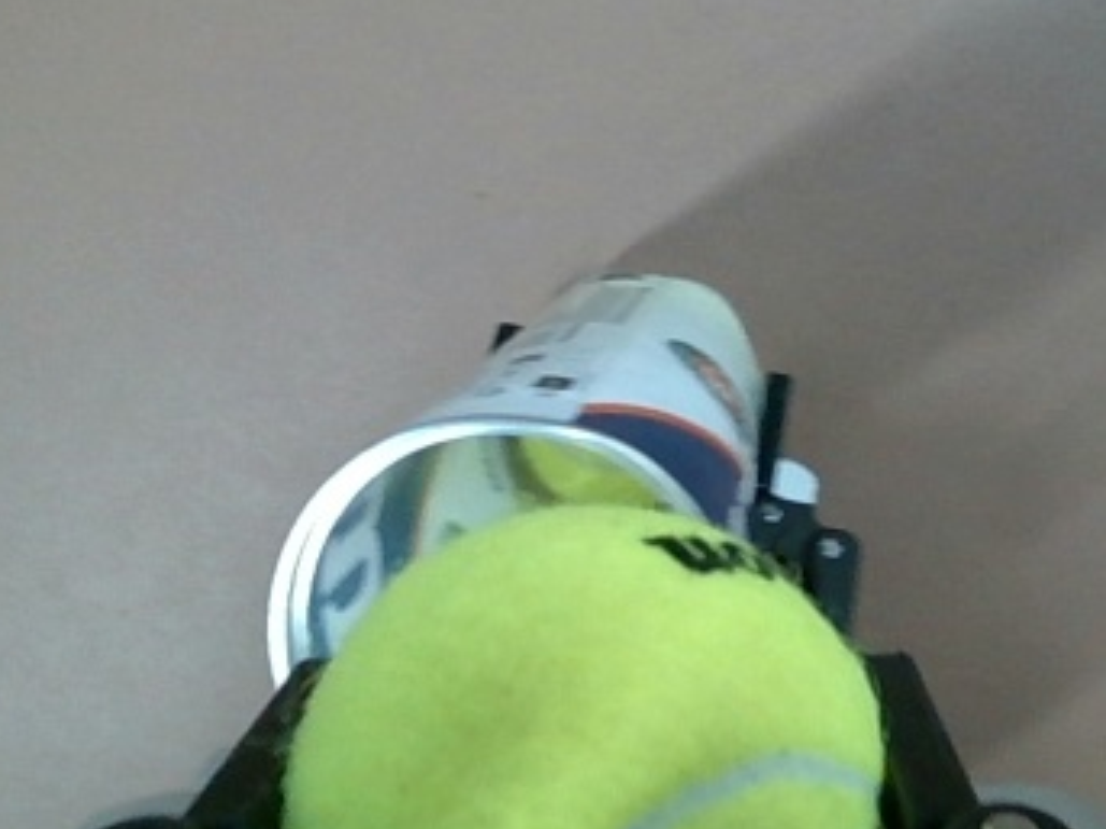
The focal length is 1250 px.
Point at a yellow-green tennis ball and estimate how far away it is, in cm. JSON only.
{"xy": [585, 769], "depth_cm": 11.6}
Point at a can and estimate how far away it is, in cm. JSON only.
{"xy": [627, 398], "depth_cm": 23.2}
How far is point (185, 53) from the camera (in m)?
0.40
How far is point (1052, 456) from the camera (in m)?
0.39
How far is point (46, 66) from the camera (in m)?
0.40
